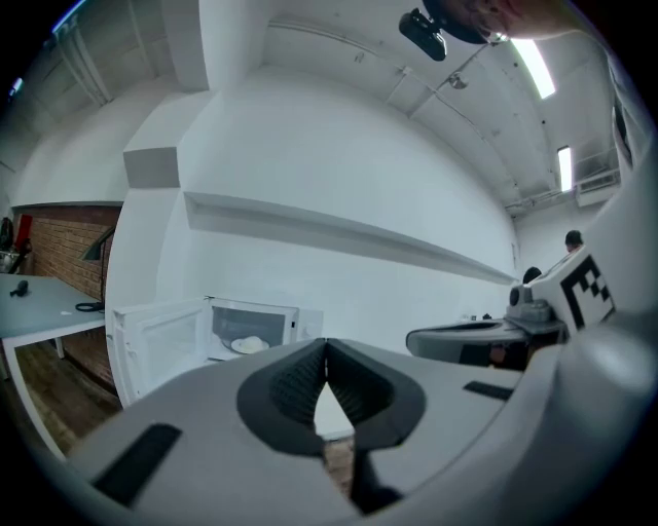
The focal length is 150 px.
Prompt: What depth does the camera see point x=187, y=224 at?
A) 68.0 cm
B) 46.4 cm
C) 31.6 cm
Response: A

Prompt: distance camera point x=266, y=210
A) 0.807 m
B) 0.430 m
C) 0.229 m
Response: A

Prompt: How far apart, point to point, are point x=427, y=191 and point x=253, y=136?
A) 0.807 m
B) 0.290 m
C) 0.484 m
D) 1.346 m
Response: D

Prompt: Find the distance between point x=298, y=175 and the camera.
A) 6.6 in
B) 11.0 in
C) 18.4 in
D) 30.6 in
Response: D

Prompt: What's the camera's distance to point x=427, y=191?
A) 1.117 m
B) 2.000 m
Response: A

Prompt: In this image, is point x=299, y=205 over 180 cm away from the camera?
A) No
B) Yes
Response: A

